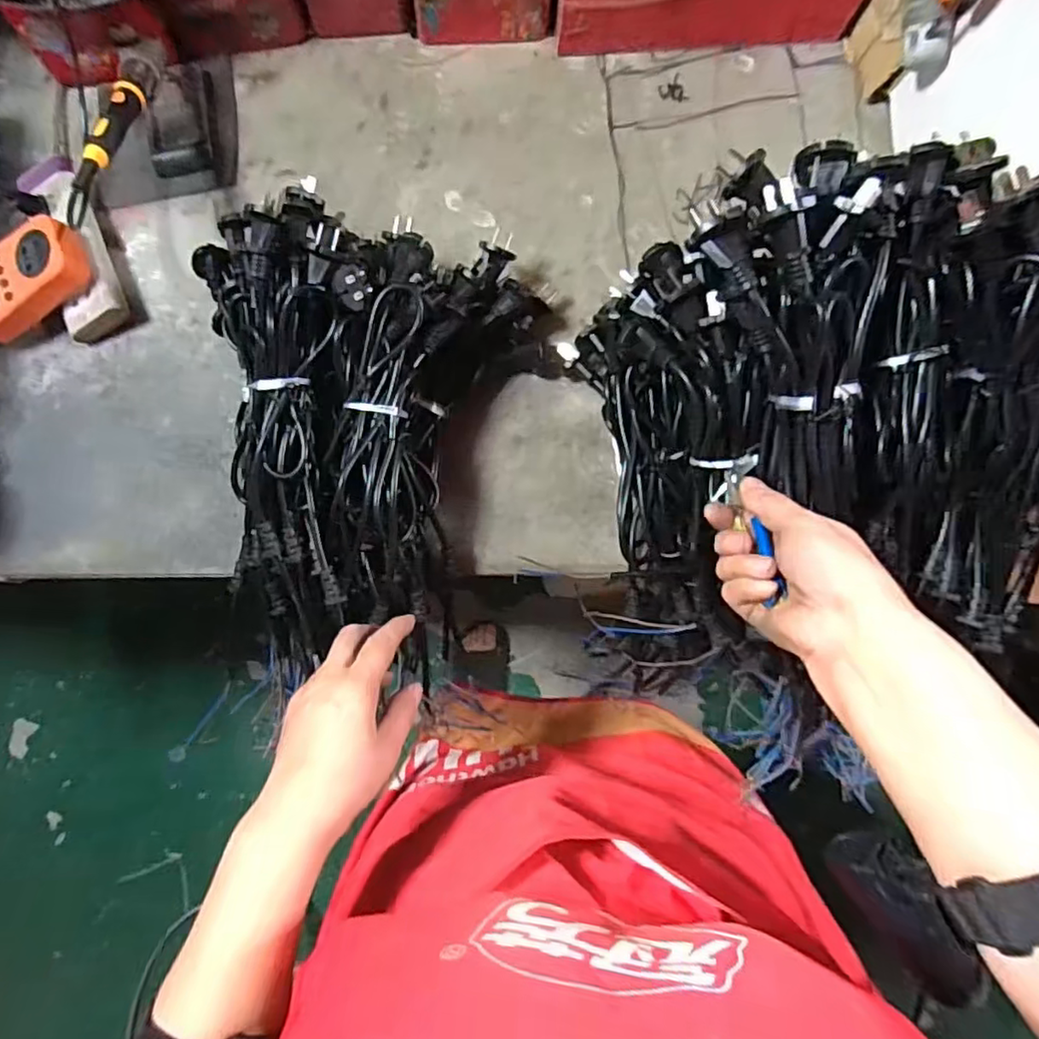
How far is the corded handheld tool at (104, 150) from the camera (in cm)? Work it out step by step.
Edges: (147, 58), (67, 224)
True size across the view ≈ 14.9 cm
Apparent size = √((147 − 67)² + (224 − 58)²) = 184 px
Focal length ≈ 620 px
Distance from the camera = focal length × true size / apparent size = 620 × 14.9 / 184 = 50.2 cm
